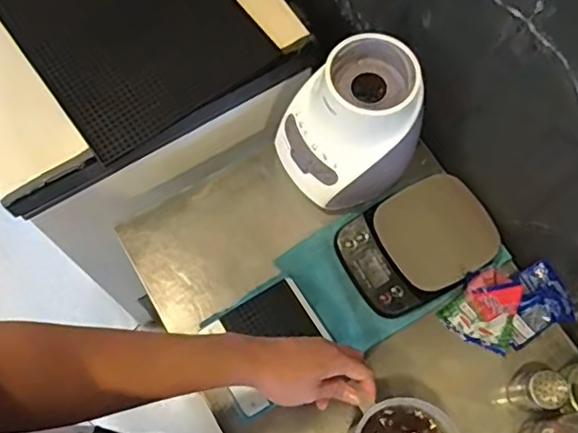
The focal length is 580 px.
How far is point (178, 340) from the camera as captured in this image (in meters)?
0.513

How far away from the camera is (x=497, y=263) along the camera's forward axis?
784mm

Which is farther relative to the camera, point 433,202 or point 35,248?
point 35,248

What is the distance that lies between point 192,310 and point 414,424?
33.8 centimetres

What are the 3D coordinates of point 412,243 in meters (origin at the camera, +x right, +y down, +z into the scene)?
(0.167, 0.038, 0.794)

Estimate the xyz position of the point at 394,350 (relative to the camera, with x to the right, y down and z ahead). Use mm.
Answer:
(139, 179, 762)

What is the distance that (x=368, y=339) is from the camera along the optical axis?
757mm

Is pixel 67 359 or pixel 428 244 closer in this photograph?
pixel 67 359

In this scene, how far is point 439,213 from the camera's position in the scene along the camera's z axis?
79.3cm

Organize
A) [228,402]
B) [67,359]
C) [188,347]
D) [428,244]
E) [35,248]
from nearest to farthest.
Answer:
[67,359] < [188,347] < [228,402] < [428,244] < [35,248]

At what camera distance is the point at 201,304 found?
79.8 centimetres

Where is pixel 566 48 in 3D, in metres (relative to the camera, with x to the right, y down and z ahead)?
(0.254, -0.153, 0.557)

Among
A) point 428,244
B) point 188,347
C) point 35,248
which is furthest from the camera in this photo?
point 35,248

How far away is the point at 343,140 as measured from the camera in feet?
2.379

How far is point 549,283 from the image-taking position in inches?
29.00

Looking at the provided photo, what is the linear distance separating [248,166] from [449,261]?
0.308 metres

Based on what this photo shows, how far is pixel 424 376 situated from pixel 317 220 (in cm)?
26.5

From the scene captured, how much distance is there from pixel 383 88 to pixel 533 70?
177mm

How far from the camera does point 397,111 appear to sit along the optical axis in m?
0.688

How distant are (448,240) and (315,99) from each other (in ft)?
0.847

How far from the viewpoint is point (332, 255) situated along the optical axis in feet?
2.607

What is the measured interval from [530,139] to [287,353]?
359 millimetres

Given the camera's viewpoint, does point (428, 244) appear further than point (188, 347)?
Yes
